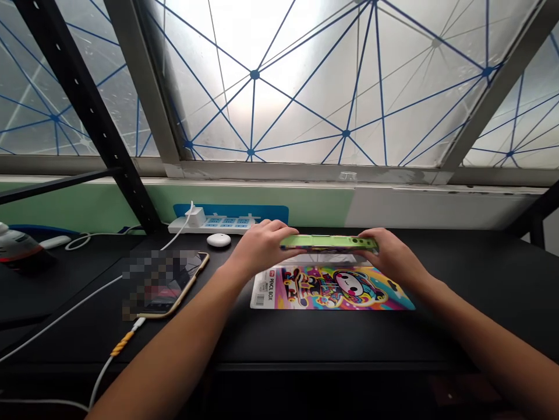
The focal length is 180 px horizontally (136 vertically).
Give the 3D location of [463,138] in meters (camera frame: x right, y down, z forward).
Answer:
(0.512, -0.263, 0.500)

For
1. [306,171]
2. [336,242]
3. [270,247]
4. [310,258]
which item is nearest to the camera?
[270,247]

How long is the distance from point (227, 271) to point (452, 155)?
71.9 centimetres

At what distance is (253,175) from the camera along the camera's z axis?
0.561 meters

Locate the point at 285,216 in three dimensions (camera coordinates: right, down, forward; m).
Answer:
(0.018, 0.025, 0.574)

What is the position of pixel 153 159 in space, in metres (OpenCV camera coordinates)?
(-0.399, -0.211, 0.585)

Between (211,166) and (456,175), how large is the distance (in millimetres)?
798

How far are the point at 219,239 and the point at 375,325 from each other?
0.386 metres

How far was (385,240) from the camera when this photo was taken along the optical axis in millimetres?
314

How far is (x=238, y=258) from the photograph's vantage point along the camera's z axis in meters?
0.287

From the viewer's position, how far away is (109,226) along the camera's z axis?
61.3cm

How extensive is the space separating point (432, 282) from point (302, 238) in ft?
0.709

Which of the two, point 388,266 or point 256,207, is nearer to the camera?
point 388,266

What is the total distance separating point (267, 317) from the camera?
0.321 metres

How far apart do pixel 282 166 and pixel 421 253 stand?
0.615 metres

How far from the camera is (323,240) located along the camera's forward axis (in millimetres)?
349

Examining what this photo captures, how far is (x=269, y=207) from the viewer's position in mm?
568

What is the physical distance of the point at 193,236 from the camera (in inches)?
20.32

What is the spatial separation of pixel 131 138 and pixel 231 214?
0.409 metres

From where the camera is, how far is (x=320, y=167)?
558 mm

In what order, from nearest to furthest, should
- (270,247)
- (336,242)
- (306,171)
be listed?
(270,247) → (336,242) → (306,171)

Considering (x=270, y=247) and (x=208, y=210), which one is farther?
(x=208, y=210)

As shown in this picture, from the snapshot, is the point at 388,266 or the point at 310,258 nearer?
the point at 388,266
